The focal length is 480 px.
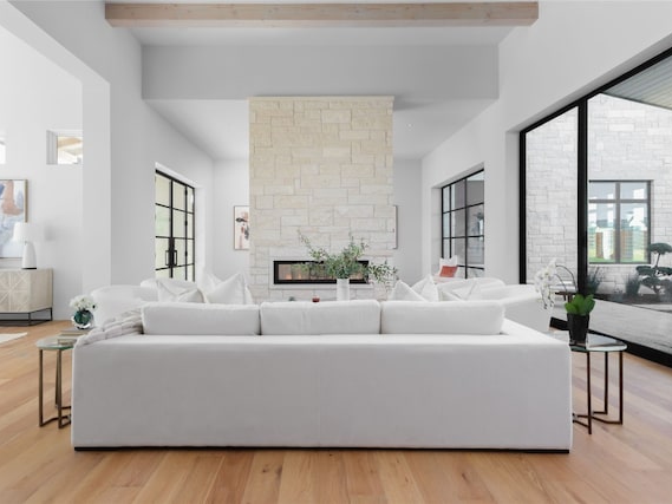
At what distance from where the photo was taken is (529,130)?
5.73 m

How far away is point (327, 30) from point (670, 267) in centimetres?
410

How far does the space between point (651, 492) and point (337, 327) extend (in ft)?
4.67

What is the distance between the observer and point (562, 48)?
465 cm

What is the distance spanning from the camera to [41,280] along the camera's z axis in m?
5.91

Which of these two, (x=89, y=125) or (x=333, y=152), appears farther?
(x=333, y=152)

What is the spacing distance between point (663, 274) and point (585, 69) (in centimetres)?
190

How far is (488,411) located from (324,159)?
4.25 meters

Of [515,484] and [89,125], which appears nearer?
[515,484]

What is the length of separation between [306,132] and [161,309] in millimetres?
3967

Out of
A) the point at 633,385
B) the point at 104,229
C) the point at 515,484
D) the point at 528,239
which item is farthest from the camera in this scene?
the point at 528,239

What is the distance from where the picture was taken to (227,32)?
550 cm

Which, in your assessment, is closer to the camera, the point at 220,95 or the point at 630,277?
the point at 630,277

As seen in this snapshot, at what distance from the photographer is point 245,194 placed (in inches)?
383

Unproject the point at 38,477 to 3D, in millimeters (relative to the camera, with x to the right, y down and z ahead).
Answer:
(-1236, 937, 1948)

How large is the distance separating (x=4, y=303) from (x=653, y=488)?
6.45 meters

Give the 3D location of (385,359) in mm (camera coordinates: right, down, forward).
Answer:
(227, 495, 2214)

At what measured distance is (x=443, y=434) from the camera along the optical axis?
2219mm

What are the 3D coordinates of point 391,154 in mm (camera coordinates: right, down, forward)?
(687, -1218, 5976)

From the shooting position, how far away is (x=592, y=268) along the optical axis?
4.61 metres

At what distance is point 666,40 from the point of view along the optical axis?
344 centimetres

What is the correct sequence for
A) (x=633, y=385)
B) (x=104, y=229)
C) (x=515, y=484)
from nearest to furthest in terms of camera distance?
(x=515, y=484) < (x=633, y=385) < (x=104, y=229)

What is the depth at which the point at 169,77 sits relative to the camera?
5809mm
